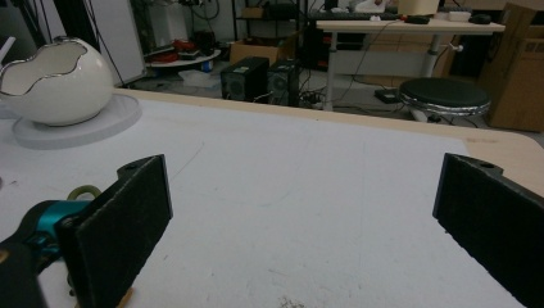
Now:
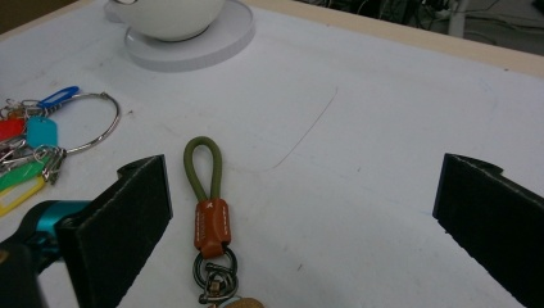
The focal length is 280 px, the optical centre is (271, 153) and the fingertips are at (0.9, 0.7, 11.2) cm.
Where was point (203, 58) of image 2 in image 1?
[92, 134]
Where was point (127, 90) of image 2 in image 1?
[12, 166]
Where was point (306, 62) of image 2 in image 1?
[181, 129]
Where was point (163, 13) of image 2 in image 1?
[53, 101]
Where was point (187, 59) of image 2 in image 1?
[77, 136]
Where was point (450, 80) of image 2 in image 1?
[282, 128]
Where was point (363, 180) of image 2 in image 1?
[219, 194]
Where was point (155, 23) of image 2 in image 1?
[46, 110]
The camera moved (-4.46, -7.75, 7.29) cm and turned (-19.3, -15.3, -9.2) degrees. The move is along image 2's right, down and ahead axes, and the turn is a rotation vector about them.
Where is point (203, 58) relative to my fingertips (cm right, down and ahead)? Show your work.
In image 1: (92, 134)
Lens distortion: small
Without the rotation = (92, 134) rotated by (19.3, 15.3, 9.2) degrees = (185, 19)
Disparity in y = 19 − 58 = -39 px
Pixels from centre = 19 − 153 = -134 px
Depth = (focal length × move down − pixels from centre × move ahead) ÷ disparity = (280 × (-7.75) − (-134) × 7.29) ÷ (-39) = (-2170 − (-976.86)) ÷ (-39) = -1193.14 ÷ (-39) = 30.6 cm
Right of the camera = (x − centre x) × depth ÷ focal length = (203 − 271) × 30.6 ÷ 280 = -7.4 cm
Down from the camera = (y − centre y) × depth ÷ focal length = (58 − 153) × 30.6 ÷ 280 = -10.4 cm
From the fingertips = (right, down, depth) − fingertips = (-7.4, -10.4, 30.6) − (0.9, 0.7, 11.2) = (-8.3, -11.1, 19.4) cm
Would the fingertips close on that exact spot? no
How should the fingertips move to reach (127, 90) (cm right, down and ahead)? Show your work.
In image 1: (12, 166)
Lens distortion: small
Without the rotation = (12, 166) rotated by (19.3, 15.3, 9.2) degrees = (123, 44)
Disparity in y = 44 − 90 = -46 px
Pixels from centre = 44 − 153 = -109 px
Depth = (focal length × move down − pixels from centre × move ahead) ÷ disparity = (280 × (-7.75) − (-109) × 7.29) ÷ (-46) = (-2170 − (-794.61)) ÷ (-46) = -1375.39 ÷ (-46) = 29.9 cm
Right of the camera ≈ -15.5 cm
Down from the camera ≈ -6.8 cm
From the fingertips = (right, down, depth) − fingertips = (-15.5, -6.8, 29.9) − (0.9, 0.7, 11.2) = (-16.4, -7.5, 18.7) cm
Would the fingertips close on that exact spot? no
